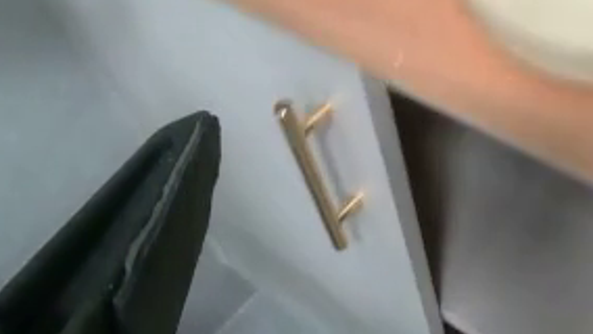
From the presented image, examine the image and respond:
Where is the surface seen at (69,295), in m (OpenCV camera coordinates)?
(-0.025, 0.014, 0.084)

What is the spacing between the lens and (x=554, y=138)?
0.215m

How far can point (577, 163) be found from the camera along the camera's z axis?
0.208 meters

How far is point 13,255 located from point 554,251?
589mm

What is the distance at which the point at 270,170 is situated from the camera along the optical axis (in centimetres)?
55.9

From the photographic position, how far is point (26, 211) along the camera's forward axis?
0.809 metres

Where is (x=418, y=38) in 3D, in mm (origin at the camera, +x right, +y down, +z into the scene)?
(47, -50, 257)

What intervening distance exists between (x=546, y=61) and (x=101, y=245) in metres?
0.174

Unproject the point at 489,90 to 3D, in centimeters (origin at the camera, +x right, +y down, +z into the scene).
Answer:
(6.9, -2.7, 23.4)

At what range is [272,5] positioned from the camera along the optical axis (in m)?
0.289

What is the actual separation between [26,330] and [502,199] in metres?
0.592

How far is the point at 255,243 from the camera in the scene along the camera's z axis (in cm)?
80.5

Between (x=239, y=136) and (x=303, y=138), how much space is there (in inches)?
6.11

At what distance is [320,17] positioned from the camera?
27.6 cm

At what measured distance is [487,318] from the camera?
56.8 cm

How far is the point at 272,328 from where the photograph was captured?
1078 mm

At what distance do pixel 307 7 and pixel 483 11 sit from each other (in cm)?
8.0

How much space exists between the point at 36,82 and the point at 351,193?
408mm
